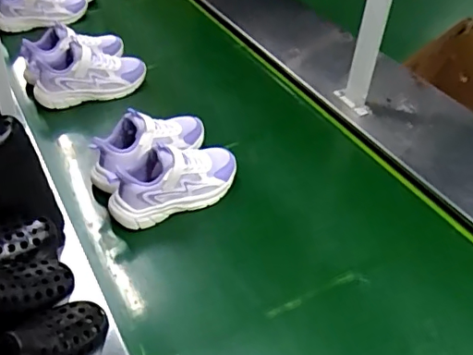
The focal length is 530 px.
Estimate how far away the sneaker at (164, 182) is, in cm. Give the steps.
Opposite edges: (107, 203), (235, 158)
Actual size across the line of sight ≈ 22.3 cm
Size in pixels = √((235 − 107)² + (203 − 158)²) = 136 px
Distance = focal length × actual size / size in pixels = 530 × 22.3 / 136 = 86.9 cm
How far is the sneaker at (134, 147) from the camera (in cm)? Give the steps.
Opposite edges: (90, 177), (200, 119)
Actual size across the line of sight ≈ 21.8 cm
Size in pixels = √((200 − 90)² + (177 − 119)²) = 124 px
Distance = focal length × actual size / size in pixels = 530 × 21.8 / 124 = 93.2 cm
